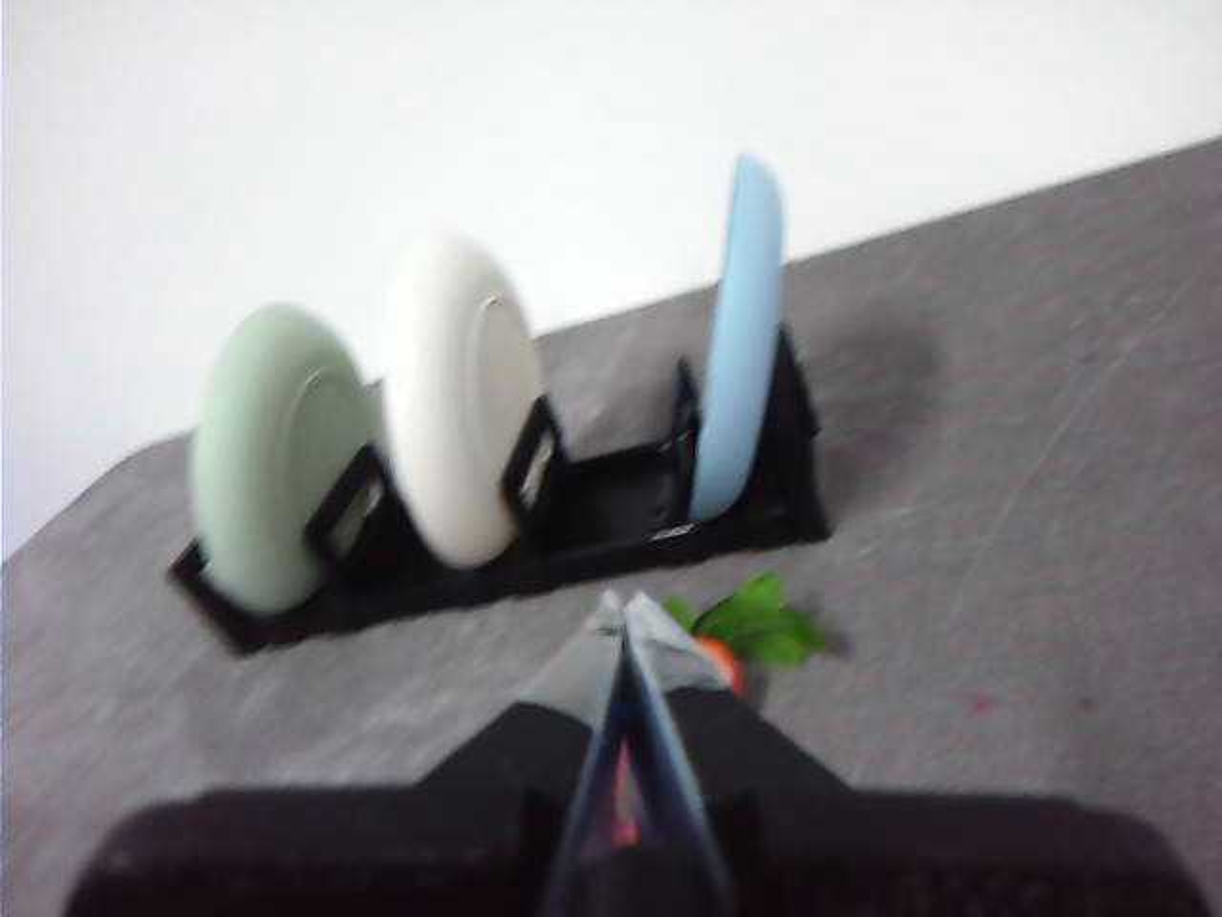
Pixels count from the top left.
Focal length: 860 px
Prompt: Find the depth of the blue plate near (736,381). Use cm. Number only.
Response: 38.9

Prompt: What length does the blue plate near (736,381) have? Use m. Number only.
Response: 0.171

